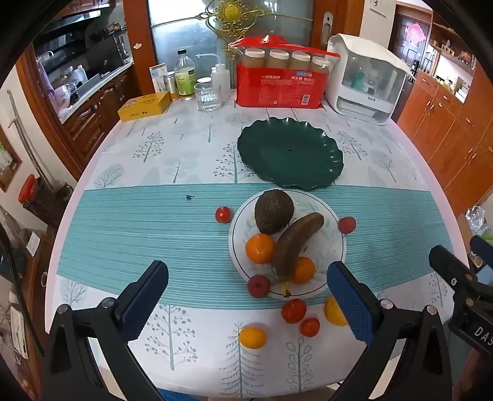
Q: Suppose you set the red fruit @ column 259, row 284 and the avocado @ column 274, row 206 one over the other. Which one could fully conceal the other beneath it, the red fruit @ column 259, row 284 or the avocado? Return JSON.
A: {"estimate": "the avocado"}
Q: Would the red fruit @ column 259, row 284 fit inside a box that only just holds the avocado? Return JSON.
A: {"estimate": "yes"}
